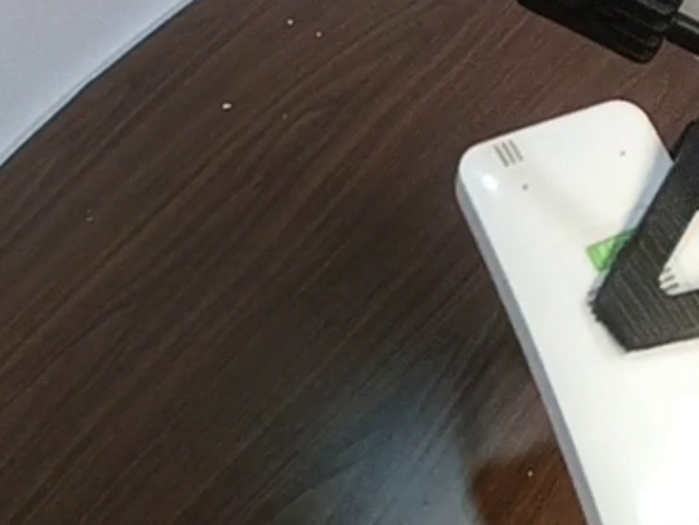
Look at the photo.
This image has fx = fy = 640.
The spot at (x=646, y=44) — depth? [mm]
169 millimetres

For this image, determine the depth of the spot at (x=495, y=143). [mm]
155 millimetres

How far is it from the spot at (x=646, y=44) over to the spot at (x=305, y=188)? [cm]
29 centimetres

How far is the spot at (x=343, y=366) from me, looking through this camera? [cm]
36 centimetres

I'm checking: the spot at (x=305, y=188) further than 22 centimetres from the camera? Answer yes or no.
Yes

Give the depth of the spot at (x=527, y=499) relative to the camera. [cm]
30 centimetres

